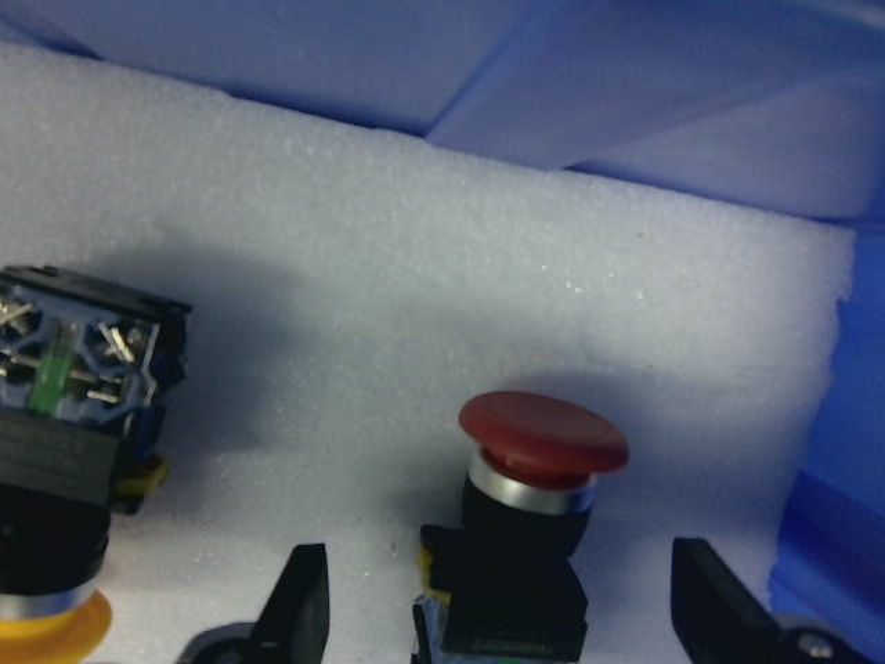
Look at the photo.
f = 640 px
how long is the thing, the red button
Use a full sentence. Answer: At full length, the red button measures close to 1.5 inches.
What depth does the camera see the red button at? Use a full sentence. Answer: From the viewpoint of this photo, the red button is 5.5 inches away.
